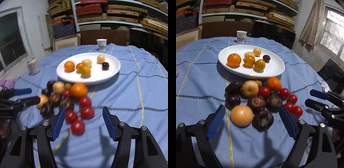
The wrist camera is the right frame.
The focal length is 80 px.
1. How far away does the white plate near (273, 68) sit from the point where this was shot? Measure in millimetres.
310
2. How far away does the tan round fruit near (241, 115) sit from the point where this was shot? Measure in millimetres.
130
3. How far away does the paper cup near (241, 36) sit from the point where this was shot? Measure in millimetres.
456
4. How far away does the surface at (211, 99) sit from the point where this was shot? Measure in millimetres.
151
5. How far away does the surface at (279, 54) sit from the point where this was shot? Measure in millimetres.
458
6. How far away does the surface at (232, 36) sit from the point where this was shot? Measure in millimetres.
1096
